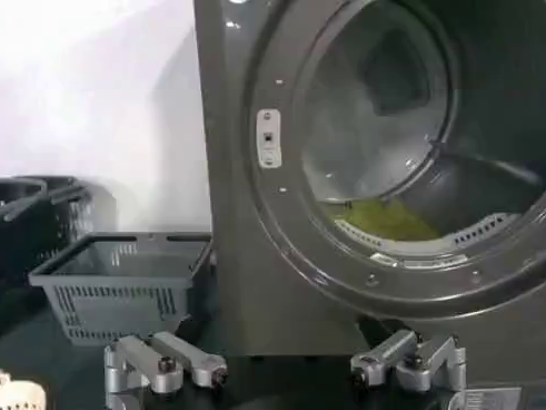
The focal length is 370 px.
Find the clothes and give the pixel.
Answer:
(383,220)

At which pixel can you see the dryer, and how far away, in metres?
[234,167], 0.023 metres

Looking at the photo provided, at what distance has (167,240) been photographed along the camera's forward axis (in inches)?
1.84

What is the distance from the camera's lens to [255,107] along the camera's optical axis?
0.022 metres

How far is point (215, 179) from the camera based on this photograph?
0.077 ft

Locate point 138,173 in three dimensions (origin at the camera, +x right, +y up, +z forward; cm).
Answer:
(-2.0, 0.5, 5.4)

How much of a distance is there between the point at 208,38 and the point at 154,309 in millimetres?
27

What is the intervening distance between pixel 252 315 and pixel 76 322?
2.4 centimetres

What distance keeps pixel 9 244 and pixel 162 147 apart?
2.3 centimetres

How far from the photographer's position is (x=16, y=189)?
48 millimetres

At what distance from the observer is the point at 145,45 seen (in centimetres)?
4.8

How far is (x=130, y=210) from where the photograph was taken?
0.182 ft

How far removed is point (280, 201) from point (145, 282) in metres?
0.019

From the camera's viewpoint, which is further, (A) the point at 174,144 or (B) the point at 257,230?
(A) the point at 174,144

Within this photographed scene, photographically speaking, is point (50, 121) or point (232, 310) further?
point (50, 121)

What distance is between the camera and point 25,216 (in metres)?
0.041

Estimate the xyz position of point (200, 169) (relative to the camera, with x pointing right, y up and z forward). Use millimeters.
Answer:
(-11, 5, 53)

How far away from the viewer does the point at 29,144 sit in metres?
0.053
